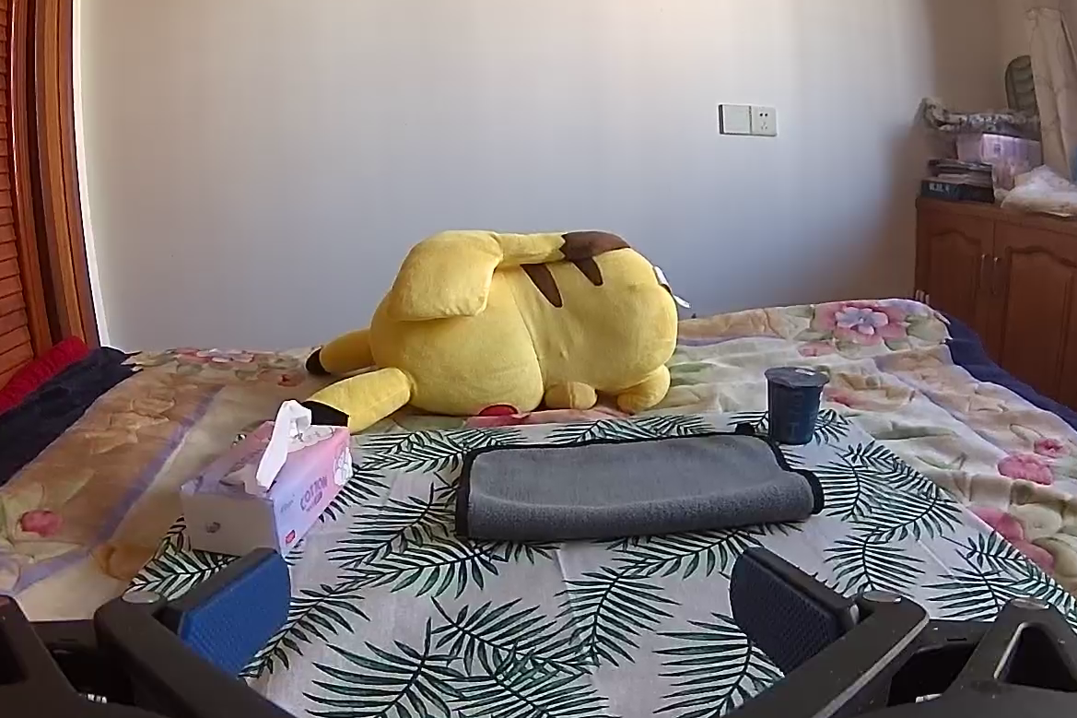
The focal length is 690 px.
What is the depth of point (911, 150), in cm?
173.1
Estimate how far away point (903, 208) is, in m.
1.788
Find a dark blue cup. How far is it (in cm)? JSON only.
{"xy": [792, 386], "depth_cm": 63.8}
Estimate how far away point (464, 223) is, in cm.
176.9
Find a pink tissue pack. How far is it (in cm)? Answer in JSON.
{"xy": [239, 507], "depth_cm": 46.9}
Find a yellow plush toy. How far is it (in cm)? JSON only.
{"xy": [485, 320], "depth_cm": 79.3}
